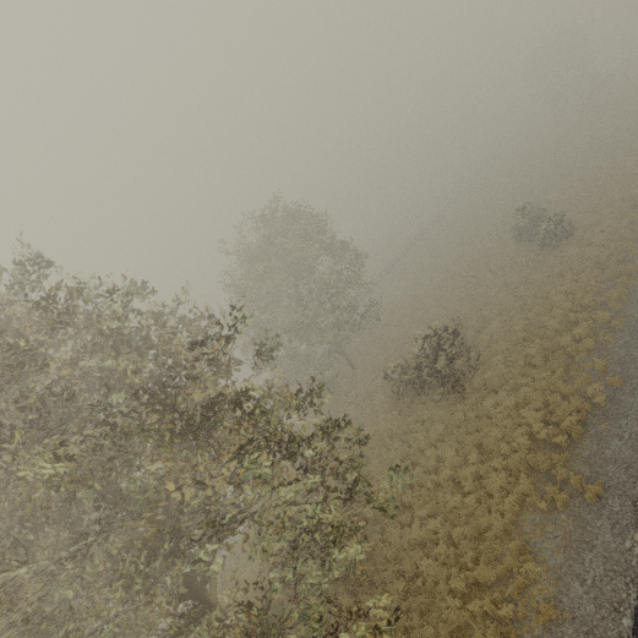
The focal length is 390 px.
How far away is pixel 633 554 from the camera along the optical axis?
9440 mm

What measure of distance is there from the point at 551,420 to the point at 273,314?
17.7m

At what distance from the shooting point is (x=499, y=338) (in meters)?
21.7

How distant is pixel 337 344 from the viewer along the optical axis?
1183 inches

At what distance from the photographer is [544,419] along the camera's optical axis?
1503cm

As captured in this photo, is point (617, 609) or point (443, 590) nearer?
point (617, 609)

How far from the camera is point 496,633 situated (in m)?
9.54

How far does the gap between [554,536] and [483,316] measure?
1590 centimetres

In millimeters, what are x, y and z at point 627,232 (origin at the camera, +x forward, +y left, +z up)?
(21852, -17541, 4890)

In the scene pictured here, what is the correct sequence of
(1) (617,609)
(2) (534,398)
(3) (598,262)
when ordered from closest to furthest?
1. (1) (617,609)
2. (2) (534,398)
3. (3) (598,262)

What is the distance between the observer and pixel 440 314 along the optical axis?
96.3 feet

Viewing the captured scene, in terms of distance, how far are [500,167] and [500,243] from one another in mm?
33311

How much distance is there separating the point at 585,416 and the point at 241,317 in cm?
1315

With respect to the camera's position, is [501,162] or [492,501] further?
[501,162]

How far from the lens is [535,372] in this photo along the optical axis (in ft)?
55.5

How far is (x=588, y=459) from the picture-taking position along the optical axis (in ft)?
40.7

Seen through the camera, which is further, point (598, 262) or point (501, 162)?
point (501, 162)

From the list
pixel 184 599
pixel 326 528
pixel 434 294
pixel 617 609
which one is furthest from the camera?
pixel 434 294

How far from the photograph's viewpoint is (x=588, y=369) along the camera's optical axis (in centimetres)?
1564

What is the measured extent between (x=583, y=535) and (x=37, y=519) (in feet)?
46.4

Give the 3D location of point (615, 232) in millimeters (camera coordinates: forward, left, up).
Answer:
(22957, -17675, 5130)

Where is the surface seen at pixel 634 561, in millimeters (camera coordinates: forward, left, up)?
(9312, -8041, -6174)

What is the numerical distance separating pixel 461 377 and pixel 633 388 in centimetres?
851
